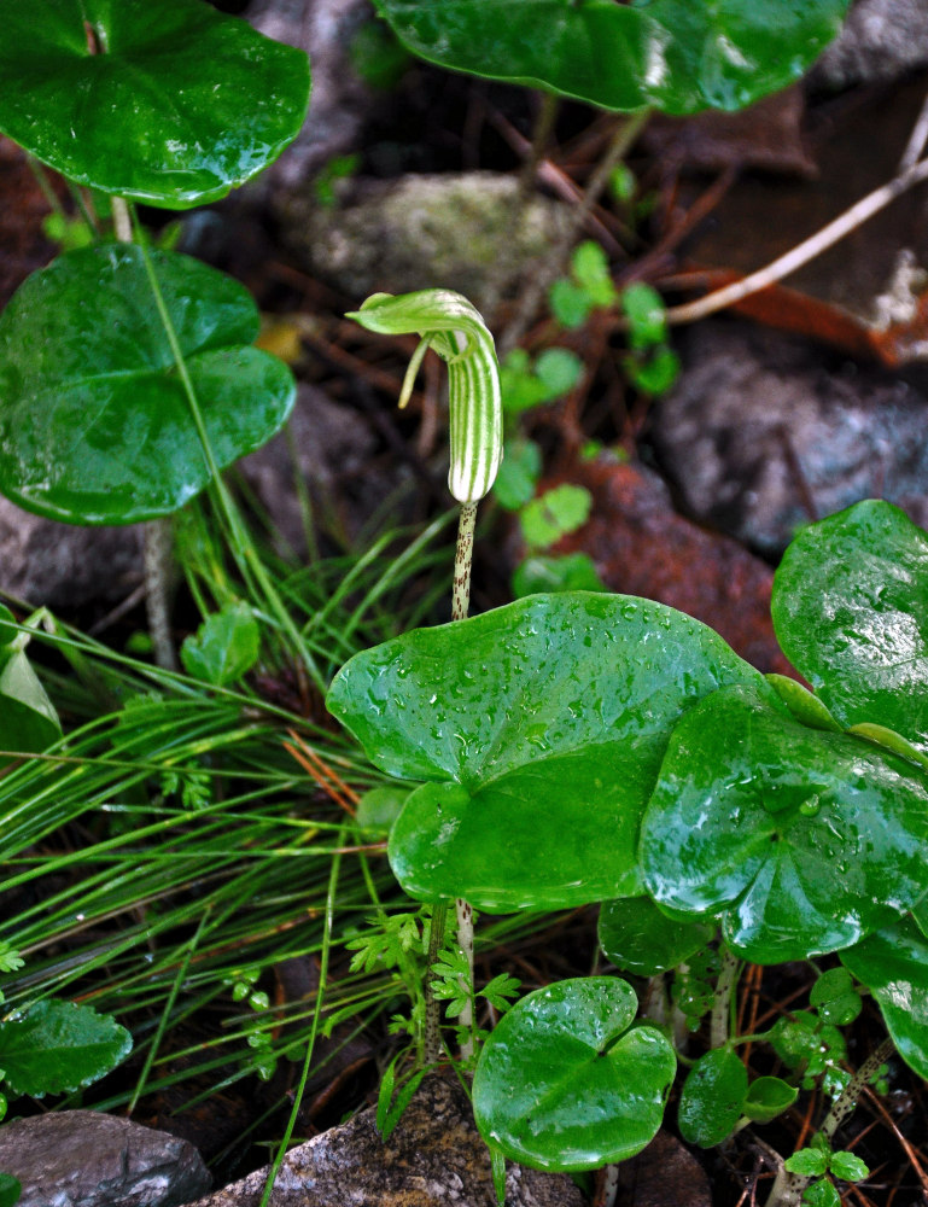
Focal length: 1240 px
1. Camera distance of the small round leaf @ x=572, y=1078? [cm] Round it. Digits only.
28
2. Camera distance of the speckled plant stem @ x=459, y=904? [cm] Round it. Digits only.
31
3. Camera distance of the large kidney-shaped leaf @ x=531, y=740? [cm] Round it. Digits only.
29
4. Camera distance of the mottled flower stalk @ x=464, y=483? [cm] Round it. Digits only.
29
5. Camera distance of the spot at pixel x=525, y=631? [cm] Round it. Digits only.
30
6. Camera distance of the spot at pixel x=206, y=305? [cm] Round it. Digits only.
40
